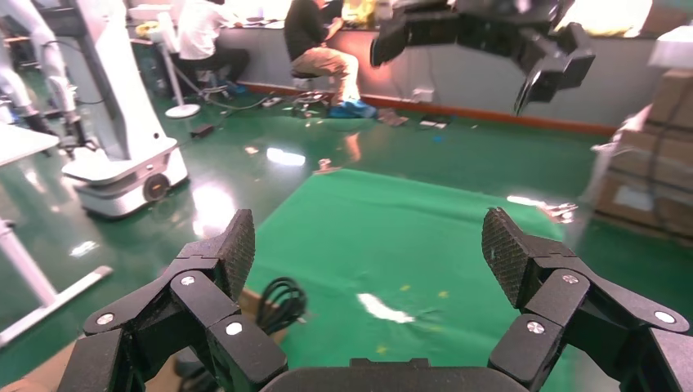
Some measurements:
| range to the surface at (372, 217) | 77 centimetres |
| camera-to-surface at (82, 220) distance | 213 centimetres |
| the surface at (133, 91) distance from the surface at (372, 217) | 197 centimetres |
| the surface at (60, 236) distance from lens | 201 centimetres |
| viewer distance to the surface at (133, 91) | 208 centimetres |
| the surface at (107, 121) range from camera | 204 centimetres |
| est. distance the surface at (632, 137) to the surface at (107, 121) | 276 centimetres |
